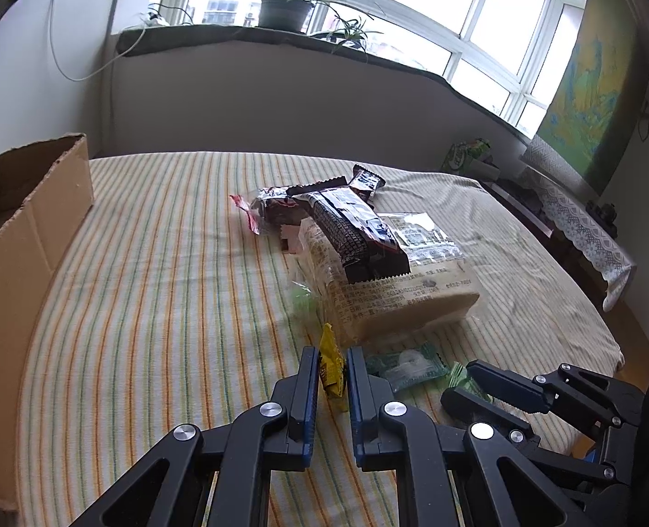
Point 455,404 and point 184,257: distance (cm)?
18.5
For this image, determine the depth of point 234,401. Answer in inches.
4.4
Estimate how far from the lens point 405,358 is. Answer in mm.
147
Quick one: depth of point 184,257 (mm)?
170
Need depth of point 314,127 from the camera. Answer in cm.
71.0
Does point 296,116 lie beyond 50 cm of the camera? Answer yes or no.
Yes.
